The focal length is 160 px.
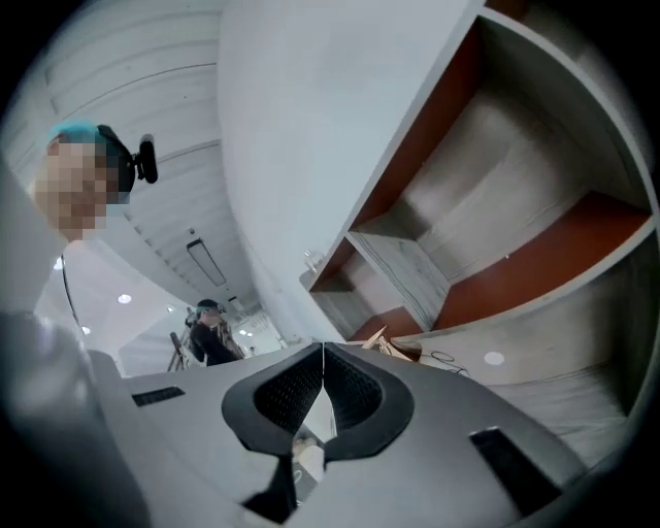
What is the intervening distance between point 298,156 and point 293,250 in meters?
0.45

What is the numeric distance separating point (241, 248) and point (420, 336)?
9.307ft

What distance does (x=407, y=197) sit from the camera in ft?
0.86

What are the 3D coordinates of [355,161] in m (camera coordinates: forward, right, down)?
(0.304, 0.055, -0.223)

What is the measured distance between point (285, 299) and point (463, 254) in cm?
147.4

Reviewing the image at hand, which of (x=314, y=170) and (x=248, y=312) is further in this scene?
(x=248, y=312)

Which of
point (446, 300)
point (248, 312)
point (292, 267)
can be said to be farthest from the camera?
point (248, 312)

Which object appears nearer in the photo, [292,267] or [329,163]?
[329,163]

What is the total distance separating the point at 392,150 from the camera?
13.4 cm

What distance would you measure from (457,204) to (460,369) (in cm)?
43.4

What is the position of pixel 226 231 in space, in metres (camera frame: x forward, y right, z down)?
(2.029, -1.534, -0.464)

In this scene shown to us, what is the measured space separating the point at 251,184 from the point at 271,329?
14.459 feet

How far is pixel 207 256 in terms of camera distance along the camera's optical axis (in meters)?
1.67

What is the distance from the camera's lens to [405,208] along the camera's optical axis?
277mm

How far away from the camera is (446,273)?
26.5 cm

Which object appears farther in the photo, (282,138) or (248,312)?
(248,312)

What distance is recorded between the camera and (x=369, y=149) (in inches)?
10.50

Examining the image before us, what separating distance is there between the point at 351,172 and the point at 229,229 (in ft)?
7.62

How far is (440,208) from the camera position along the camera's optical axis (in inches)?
8.95

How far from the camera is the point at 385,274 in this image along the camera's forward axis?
0.23 meters

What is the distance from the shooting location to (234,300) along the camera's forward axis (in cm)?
359.4

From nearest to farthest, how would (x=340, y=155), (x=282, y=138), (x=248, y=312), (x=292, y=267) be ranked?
1. (x=340, y=155)
2. (x=282, y=138)
3. (x=292, y=267)
4. (x=248, y=312)

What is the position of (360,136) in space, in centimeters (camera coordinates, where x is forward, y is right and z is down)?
(26.5, 6.2, -25.9)
